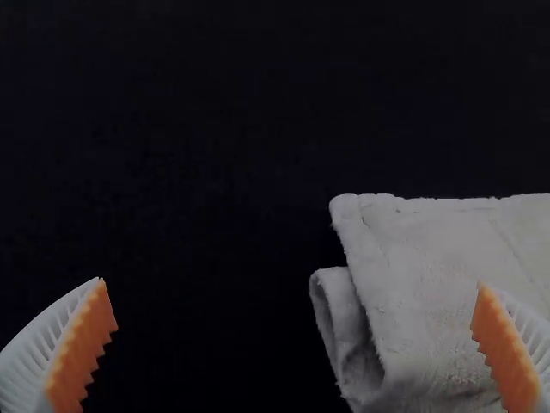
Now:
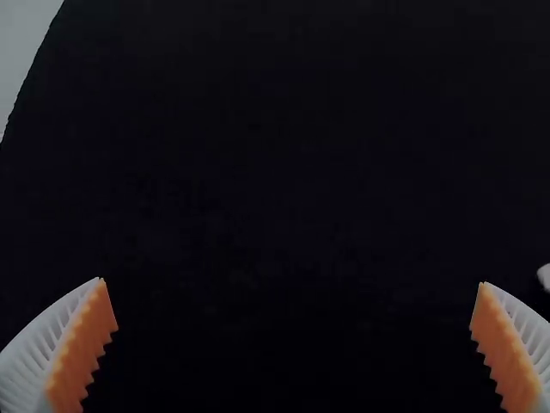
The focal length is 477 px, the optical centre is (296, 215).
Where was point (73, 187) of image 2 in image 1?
[23, 115]
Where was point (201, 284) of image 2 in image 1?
[145, 203]
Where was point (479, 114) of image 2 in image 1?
[442, 41]
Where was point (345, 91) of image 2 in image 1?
[302, 16]
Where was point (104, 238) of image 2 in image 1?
[50, 163]
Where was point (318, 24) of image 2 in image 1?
out of view
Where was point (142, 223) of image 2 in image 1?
[88, 145]
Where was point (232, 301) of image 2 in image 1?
[177, 220]
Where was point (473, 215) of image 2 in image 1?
[435, 136]
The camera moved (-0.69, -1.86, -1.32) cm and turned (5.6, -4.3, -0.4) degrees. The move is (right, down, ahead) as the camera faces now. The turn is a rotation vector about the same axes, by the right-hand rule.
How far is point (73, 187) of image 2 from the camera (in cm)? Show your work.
Same point in image 1: (23, 115)
Lens distortion: too large to triangulate
Depth ≈ 24.8 cm
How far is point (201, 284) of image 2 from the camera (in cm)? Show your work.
Same point in image 1: (145, 203)
Lens distortion: too large to triangulate
Depth ≈ 22.2 cm
